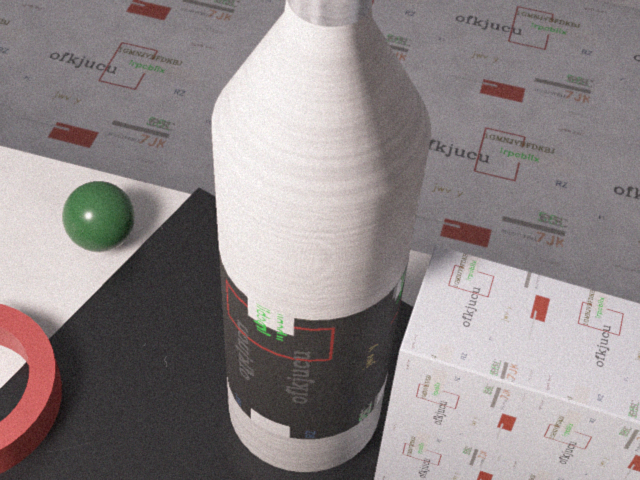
> How far do you reckon the point at 203,148 is from the ball located at 98,216?
roughly 1.17 meters
> How far do you reckon the point at 349,264 is from the point at 295,50?
roughly 0.10 meters
> How far do you reckon the point at 249,129 is from the point at 351,399?
roughly 0.18 meters
